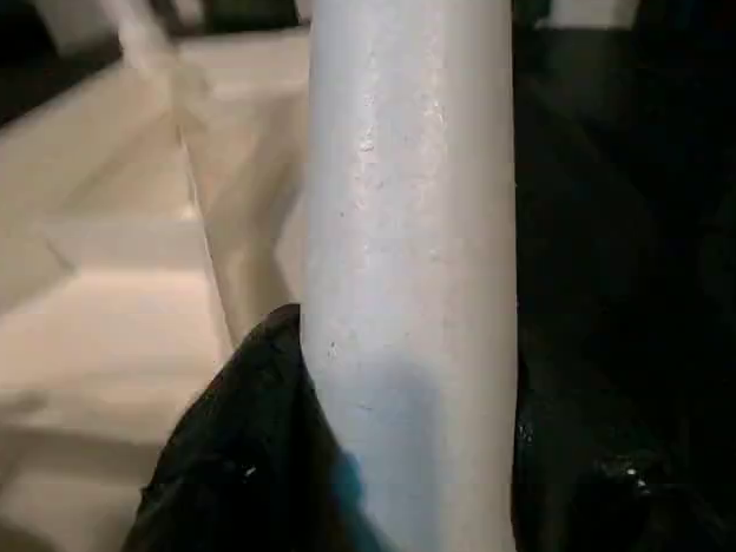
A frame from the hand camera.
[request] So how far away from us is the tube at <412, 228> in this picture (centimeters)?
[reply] about 7.6 cm
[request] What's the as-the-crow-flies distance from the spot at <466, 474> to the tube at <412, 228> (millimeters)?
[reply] about 41 mm
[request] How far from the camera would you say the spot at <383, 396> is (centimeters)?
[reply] about 7.4 cm
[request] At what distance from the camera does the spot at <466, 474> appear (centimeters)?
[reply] about 7.4 cm
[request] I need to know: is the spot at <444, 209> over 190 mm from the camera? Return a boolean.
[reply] false
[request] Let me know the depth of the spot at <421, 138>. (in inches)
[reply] about 3.0 in
